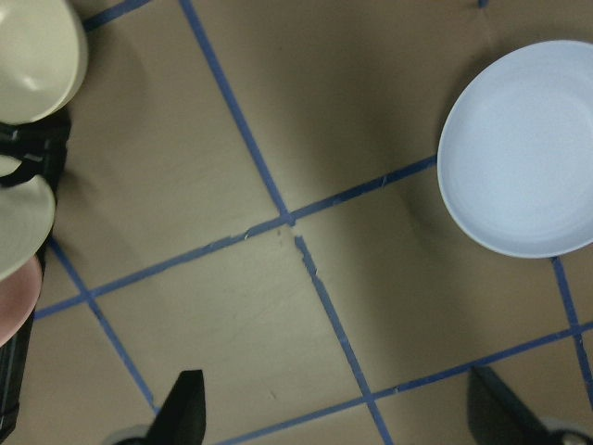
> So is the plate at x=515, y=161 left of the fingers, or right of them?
right
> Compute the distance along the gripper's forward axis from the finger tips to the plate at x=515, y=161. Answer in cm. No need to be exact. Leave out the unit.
30
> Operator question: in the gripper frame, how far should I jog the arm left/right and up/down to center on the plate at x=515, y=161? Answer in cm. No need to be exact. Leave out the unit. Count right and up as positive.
21, 9
